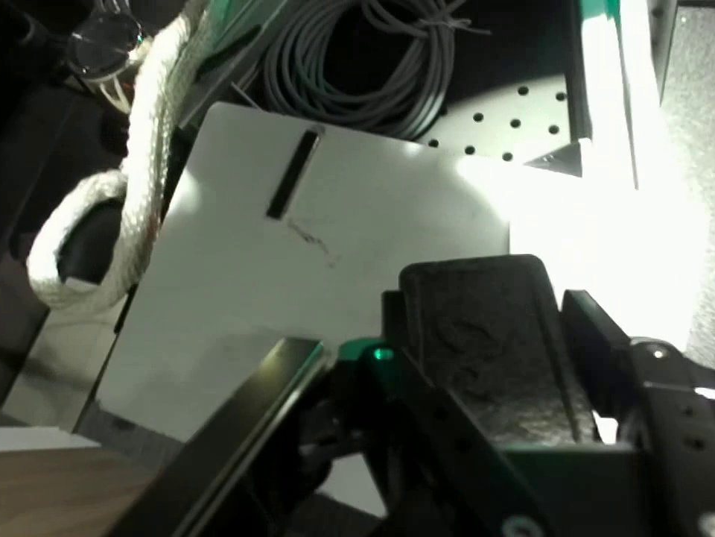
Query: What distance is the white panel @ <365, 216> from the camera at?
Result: Somewhere near 318 millimeters.
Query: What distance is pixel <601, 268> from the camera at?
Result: Somewhere near 281 millimeters.
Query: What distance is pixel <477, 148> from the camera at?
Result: Somewhere near 373 millimeters.
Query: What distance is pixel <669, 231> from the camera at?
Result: Somewhere near 277 millimeters.
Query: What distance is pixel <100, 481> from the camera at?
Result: Somewhere near 1058 millimeters.
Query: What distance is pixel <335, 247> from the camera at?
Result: Somewhere near 318 millimeters.
